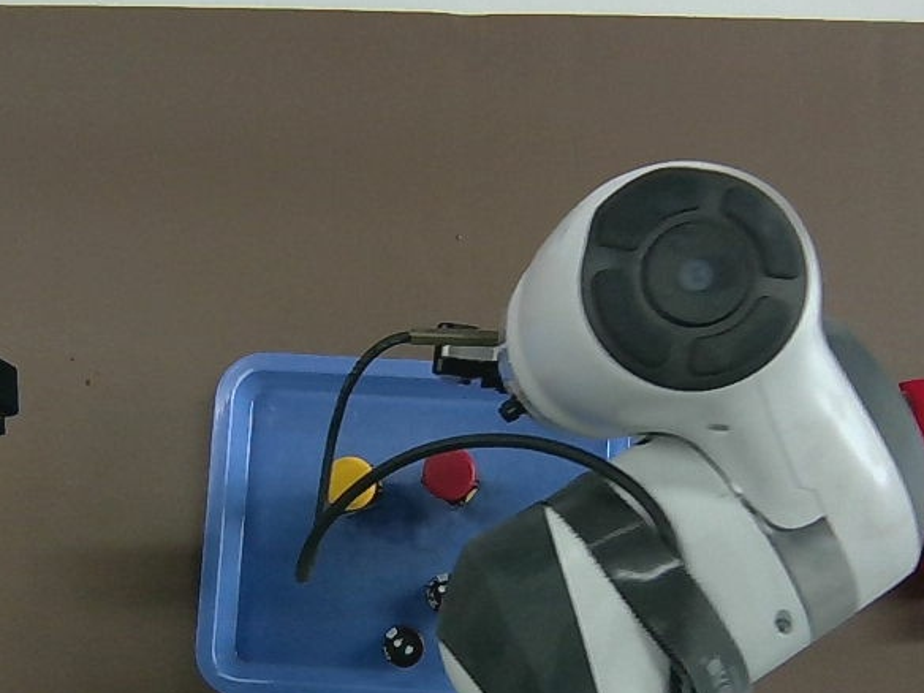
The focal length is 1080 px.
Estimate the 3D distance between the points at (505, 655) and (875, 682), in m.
0.587
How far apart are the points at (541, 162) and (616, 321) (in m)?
0.604
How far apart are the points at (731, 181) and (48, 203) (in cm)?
70.1
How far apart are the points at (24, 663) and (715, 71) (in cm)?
73.0
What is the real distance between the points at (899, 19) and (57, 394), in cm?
75.6
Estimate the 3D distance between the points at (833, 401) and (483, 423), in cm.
49.0
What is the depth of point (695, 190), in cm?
32.5
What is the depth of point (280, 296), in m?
0.880
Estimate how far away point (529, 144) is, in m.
0.887
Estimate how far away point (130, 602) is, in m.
0.846
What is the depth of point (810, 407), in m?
0.335
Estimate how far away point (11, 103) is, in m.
0.886
